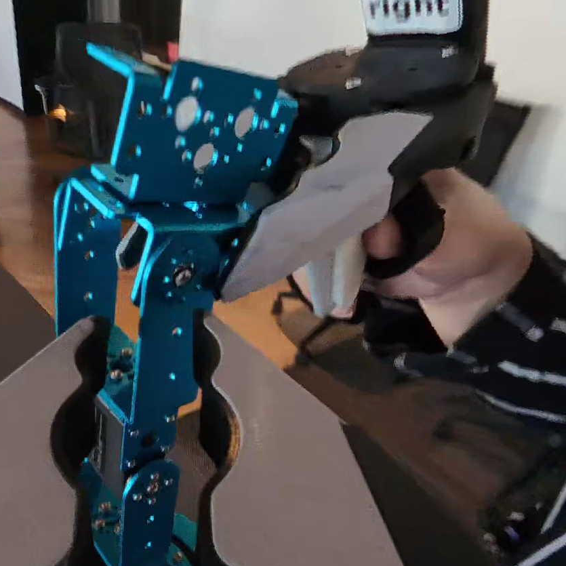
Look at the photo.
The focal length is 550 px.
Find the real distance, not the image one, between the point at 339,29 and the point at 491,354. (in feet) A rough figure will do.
Around 8 feet, point to point.
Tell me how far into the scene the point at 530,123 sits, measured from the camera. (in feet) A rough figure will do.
Somewhere near 7 feet.
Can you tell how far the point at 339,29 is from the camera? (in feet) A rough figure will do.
It's roughly 9 feet from the lens.
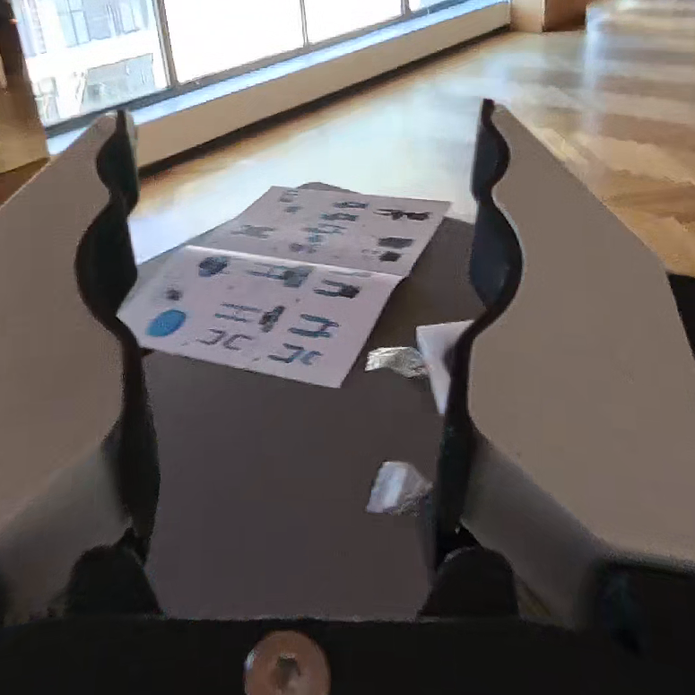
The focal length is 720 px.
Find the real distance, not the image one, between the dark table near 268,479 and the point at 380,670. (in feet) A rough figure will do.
Around 2 feet, point to point.
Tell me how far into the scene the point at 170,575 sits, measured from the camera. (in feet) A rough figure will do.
Somewhere near 2 feet.
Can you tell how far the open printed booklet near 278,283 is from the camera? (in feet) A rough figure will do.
It's roughly 3 feet from the lens.
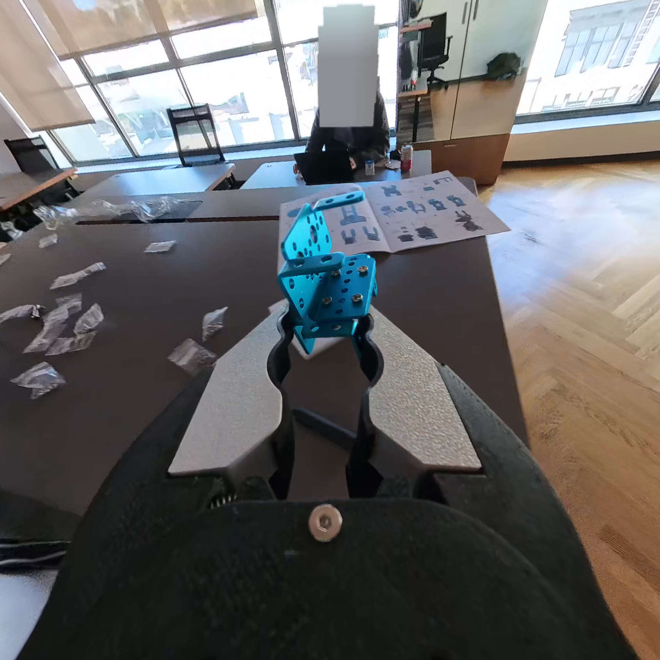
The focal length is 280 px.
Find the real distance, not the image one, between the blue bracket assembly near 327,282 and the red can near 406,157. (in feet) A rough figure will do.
Around 6 feet, point to point.
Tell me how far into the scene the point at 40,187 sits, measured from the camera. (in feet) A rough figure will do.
Somewhere near 7 feet.
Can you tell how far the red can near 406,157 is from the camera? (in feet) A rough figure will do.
It's roughly 5 feet from the lens.
